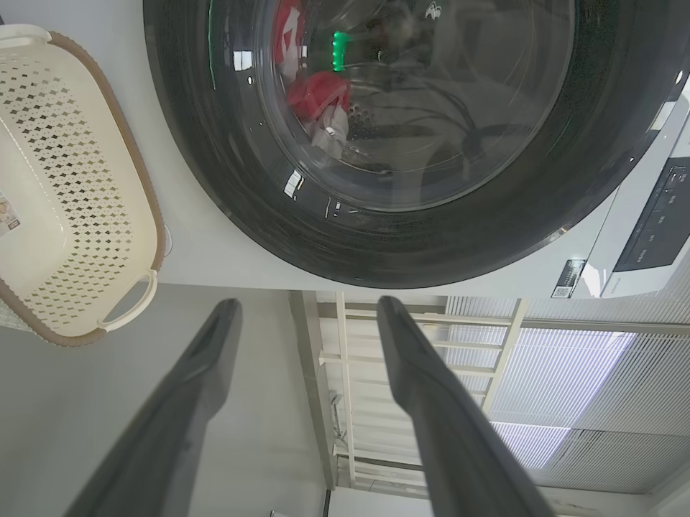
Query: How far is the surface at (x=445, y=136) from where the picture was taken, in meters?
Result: ~0.458 m.
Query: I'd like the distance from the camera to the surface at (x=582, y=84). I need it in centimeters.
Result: ~34.8 cm.
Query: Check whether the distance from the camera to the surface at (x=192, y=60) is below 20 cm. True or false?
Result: False.
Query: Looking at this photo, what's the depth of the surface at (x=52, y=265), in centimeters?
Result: ~45.4 cm.
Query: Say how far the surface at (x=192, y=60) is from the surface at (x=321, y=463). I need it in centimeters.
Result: ~261.0 cm.
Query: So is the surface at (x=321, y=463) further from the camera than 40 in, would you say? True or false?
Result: True.
